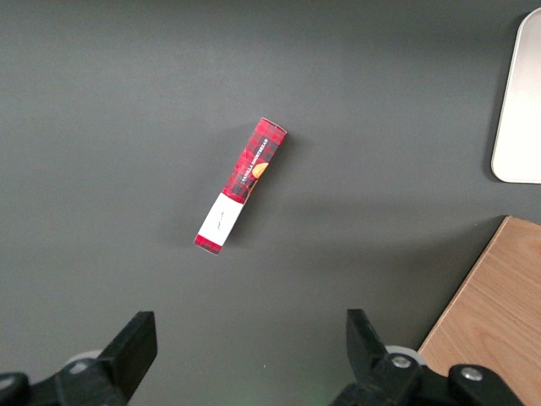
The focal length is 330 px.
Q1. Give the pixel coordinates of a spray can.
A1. not in this picture

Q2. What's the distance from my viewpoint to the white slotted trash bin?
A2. not in view

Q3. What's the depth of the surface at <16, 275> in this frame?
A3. 58.7 cm

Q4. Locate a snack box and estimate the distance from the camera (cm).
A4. <241, 185>, 47.2 cm

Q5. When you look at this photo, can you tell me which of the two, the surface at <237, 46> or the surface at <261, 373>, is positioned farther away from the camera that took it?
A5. the surface at <261, 373>

